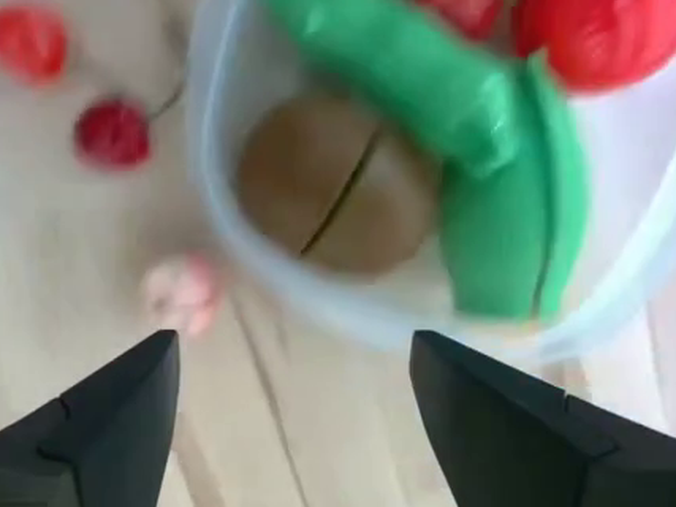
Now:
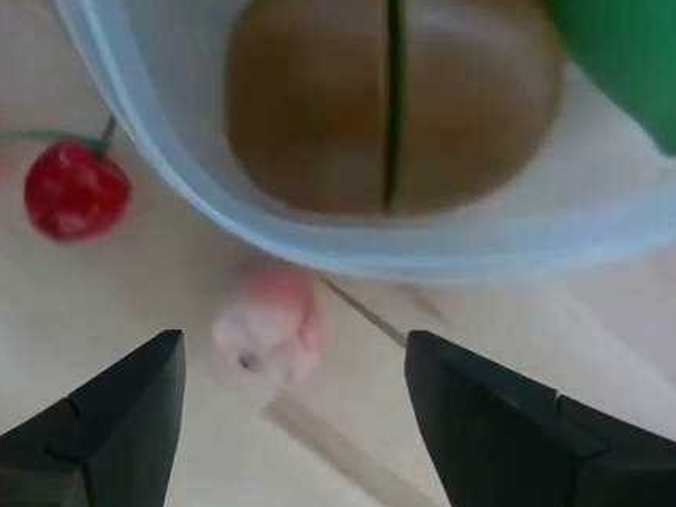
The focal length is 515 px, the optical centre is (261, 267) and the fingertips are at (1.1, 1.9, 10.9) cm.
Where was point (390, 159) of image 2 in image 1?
[323, 226]
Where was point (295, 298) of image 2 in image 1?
[211, 283]
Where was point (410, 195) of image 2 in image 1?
[320, 252]
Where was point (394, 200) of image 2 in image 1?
[311, 250]
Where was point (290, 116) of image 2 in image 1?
[280, 177]
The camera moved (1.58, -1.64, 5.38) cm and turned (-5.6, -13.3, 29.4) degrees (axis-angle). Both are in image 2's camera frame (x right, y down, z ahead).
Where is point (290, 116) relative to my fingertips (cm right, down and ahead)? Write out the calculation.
Match in image 1: (280, 177)
Lens distortion: small
Corrected for the turn = (280, 177) rotated by (5.6, 13.3, -29.4) degrees = (336, 95)
Disparity in x = 336 - 290 = 46 px
Pixels from centre = 336 - 261 = 75 px
Depth = (focal length * move right - pixels from centre * move ahead) / disparity = (515 * 1.58 - 75 * 5.38) / 46 = (813.7 - 403.5) / 46 = 410.2 / 46 = 8.9 cm
Right of the camera = (x - centre x) * depth / focal length = (290 - 261) * 8.9 / 515 = 0.5 cm
Down from the camera = (y - centre y) * depth / focal length = (116 - 267) * 8.9 / 515 = -2.6 cm
Offset = (right, down, depth) - fingertips = (0.5, -2.6, 8.9) - (1.1, 1.9, 10.9) = (-0.6, -4.5, -2.0) cm
Is that point where the fingertips would close? no
